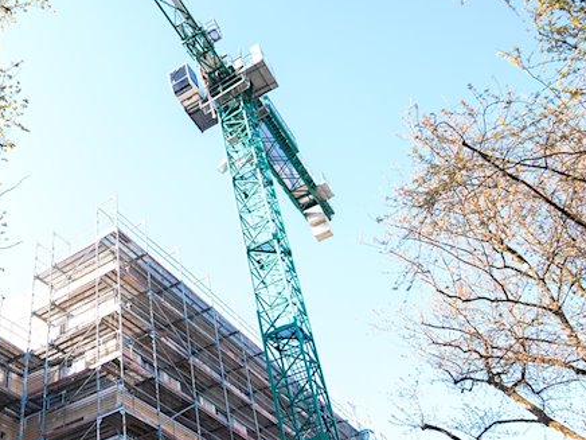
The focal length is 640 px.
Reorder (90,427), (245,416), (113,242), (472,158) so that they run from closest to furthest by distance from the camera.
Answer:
(472,158)
(90,427)
(113,242)
(245,416)

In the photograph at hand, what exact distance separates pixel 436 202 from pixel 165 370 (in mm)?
16518

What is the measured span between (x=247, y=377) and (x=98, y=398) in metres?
8.97

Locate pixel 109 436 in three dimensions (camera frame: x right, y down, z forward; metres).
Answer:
(-5.54, 6.60, 18.51)

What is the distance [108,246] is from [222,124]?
392 inches

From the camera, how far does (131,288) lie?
22.8 meters

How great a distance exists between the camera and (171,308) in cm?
2414

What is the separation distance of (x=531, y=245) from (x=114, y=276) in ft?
50.2

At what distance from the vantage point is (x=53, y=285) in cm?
2304

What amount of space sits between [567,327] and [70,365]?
1600cm

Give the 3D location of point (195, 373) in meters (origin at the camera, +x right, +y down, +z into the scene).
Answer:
(-3.72, 5.83, 23.91)

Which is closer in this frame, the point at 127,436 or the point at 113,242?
the point at 127,436

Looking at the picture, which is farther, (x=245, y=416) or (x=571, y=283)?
(x=245, y=416)

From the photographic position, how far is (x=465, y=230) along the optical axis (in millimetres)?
10477

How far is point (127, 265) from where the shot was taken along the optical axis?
73.8ft

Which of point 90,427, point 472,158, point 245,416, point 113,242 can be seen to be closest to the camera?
point 472,158

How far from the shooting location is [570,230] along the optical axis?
9.98 m

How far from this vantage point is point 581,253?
9227 mm

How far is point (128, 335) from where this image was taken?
21.0 m

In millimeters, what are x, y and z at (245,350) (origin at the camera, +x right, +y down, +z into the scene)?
(-2027, 5353, 26247)

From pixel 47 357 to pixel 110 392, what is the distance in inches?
128

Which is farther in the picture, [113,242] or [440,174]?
[113,242]

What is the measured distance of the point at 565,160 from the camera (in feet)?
28.2
